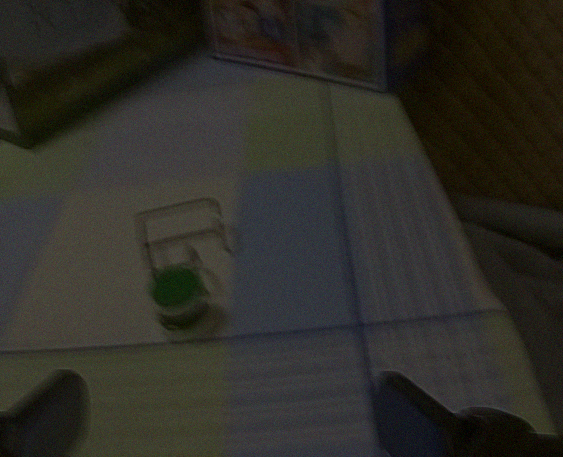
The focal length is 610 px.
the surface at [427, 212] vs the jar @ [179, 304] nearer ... the jar @ [179, 304]
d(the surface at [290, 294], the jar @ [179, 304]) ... 7.5 centimetres
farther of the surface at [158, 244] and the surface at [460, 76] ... the surface at [460, 76]
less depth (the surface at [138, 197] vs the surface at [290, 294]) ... the surface at [290, 294]
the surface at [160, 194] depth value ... 47.9 centimetres
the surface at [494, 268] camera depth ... 64.4 centimetres
